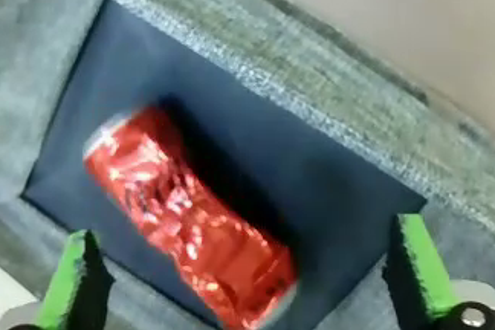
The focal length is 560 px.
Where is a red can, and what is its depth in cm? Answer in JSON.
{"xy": [240, 269], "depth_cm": 28.3}
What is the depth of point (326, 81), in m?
0.201
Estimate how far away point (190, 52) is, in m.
0.284
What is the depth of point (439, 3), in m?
0.252
